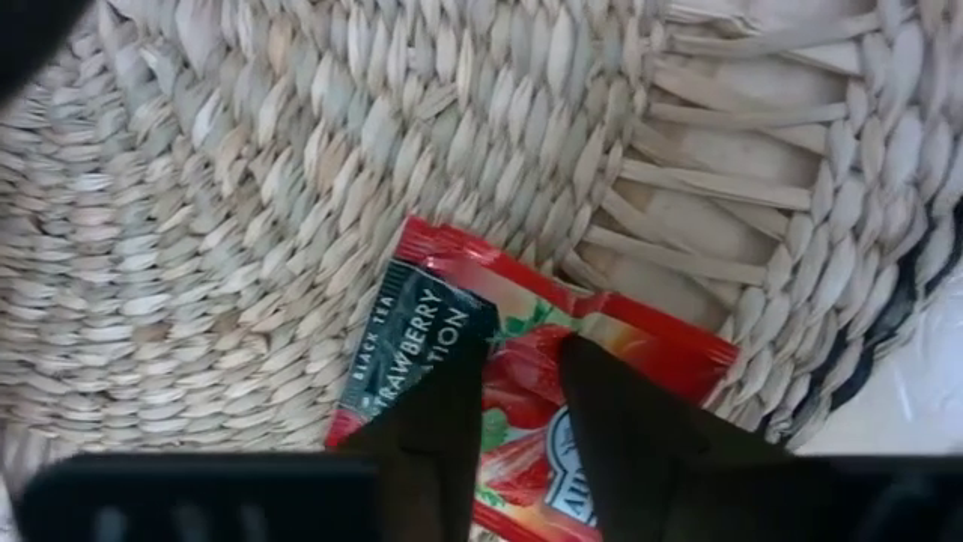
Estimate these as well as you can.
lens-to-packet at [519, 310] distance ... 10cm.
